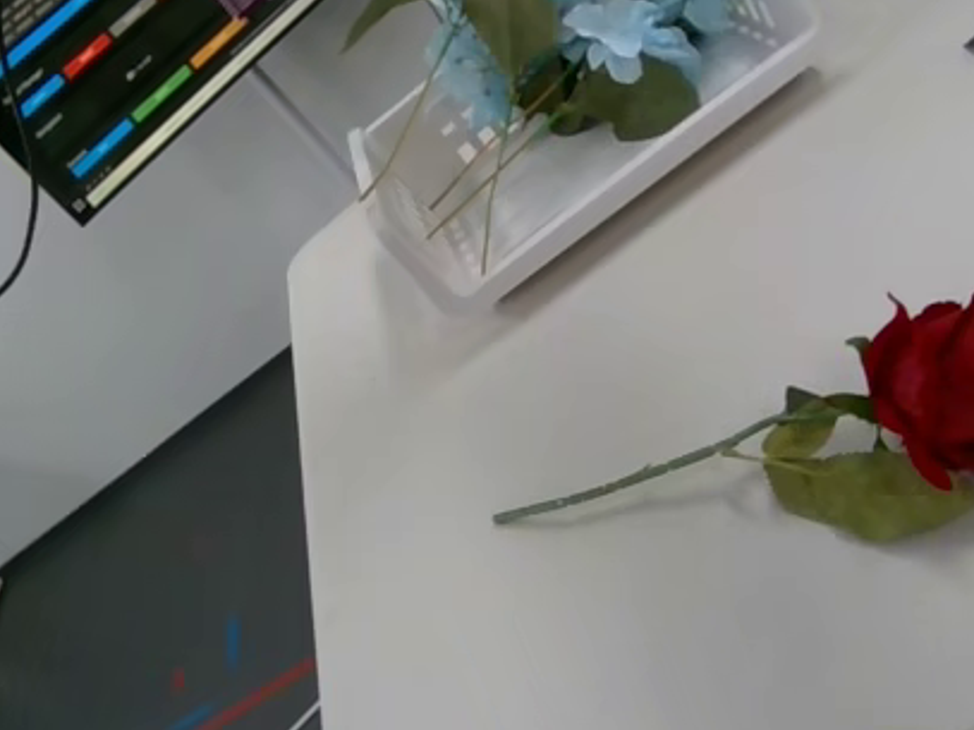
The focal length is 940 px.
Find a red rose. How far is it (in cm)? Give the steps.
Position in the image: (934, 381)
Edge pixels: (926, 309), (926, 479)
Size in the image = 479 - 309 = 170 px
True size ~ 7.2 cm
Distance from the camera = focal length * true size / size in the image = 940 * 7.2 / 170 = 39.8 cm
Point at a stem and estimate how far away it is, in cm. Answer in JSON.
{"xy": [726, 443], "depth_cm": 48.7}
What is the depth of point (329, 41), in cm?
244.6
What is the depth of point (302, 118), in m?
2.397
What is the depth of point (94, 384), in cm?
280.1
